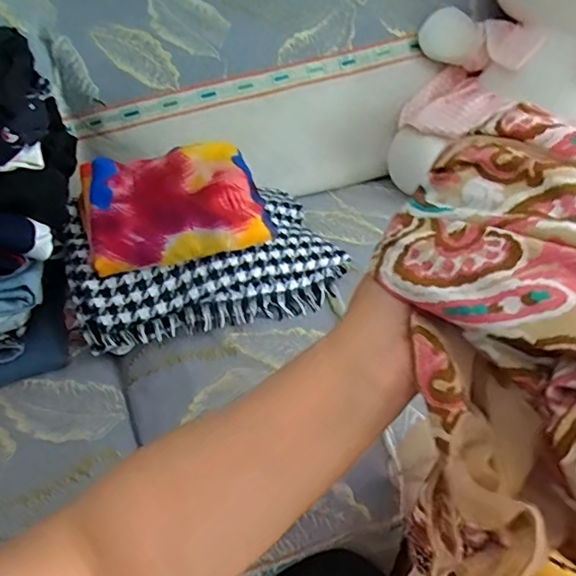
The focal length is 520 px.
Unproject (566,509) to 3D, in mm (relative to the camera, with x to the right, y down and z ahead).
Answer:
(135, 108, 265)

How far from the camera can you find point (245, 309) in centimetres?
65.0

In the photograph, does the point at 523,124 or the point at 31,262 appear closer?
the point at 523,124

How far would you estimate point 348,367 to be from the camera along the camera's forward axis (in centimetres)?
29.3

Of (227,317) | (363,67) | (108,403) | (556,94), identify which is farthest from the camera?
(363,67)

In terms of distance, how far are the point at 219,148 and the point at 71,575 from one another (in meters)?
0.527

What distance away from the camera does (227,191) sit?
0.640 m

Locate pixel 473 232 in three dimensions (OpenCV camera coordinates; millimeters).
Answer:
(99, -30, 286)

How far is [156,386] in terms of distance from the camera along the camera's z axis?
60.6cm

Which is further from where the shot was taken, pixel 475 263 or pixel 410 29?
pixel 410 29

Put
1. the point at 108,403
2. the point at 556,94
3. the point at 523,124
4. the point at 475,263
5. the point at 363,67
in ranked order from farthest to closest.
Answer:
1. the point at 363,67
2. the point at 556,94
3. the point at 108,403
4. the point at 523,124
5. the point at 475,263

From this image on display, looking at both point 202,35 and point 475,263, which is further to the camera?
point 202,35

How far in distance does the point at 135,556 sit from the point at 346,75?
81.0 centimetres

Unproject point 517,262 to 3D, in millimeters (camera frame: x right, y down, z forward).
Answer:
(115, -13, 271)

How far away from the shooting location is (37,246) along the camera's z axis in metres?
0.564

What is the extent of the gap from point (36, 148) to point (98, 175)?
3.10 inches

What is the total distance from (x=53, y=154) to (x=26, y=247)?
138mm

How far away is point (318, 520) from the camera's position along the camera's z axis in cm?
50.2

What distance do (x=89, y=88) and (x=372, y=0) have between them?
514mm

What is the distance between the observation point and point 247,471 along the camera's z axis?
286 mm

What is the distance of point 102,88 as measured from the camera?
82.4cm

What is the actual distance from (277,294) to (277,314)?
0.083ft

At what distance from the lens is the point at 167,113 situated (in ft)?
2.664
